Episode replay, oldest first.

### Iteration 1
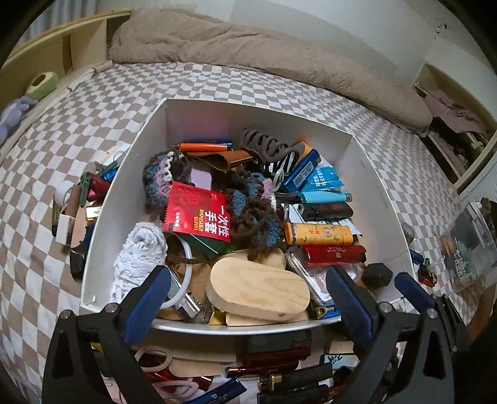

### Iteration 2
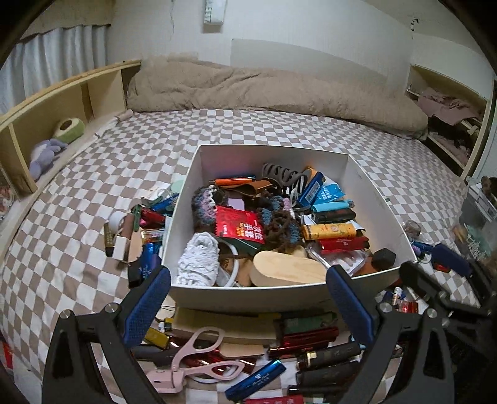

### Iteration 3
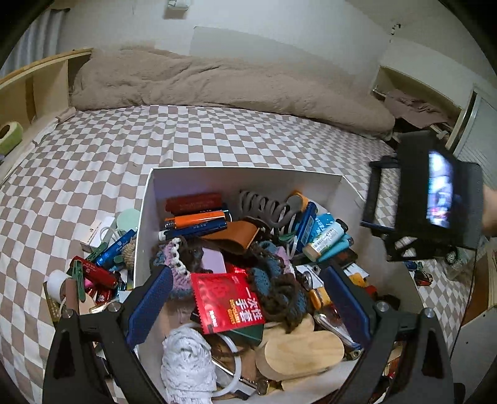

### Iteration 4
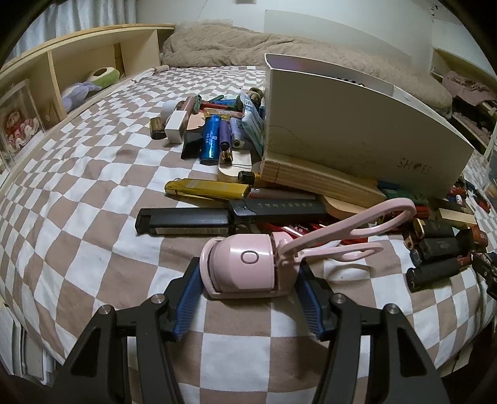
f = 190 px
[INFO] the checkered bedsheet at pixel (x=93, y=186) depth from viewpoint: 16.1 centimeters
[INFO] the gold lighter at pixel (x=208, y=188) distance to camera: 15.0 centimeters
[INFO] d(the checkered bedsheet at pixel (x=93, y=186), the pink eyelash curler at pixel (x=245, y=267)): 19.1 centimeters
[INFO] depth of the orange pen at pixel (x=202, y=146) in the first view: 24.9 centimeters
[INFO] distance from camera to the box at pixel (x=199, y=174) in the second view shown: 33.6 centimeters
